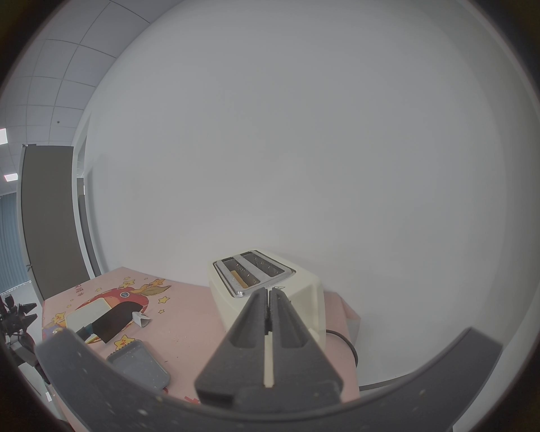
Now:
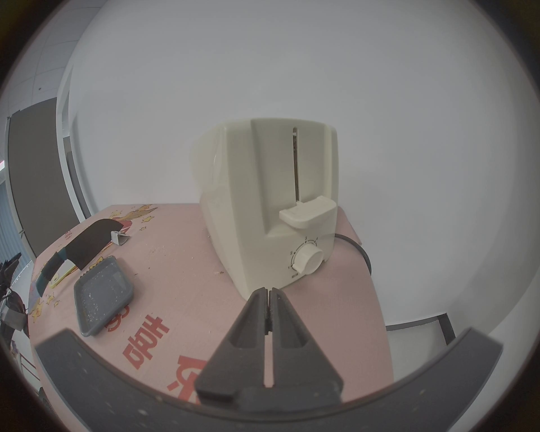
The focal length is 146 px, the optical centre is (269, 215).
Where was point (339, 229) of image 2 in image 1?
[330, 324]
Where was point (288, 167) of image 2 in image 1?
hidden
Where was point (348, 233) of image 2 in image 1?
[339, 327]
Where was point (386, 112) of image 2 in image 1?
[372, 208]
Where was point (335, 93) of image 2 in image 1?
[326, 200]
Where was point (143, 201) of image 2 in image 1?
[156, 274]
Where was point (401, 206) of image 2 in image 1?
[393, 283]
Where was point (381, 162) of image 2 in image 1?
[370, 253]
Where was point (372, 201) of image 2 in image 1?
[366, 284]
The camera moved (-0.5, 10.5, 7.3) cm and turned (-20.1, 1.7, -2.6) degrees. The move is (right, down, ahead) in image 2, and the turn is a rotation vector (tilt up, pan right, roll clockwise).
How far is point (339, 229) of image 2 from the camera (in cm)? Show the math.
Same point in image 1: (330, 324)
Lens distortion: too large to triangulate
Depth: about 24.3 cm
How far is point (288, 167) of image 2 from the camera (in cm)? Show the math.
Same point in image 1: hidden, so can't triangulate
Depth: about 10.5 cm
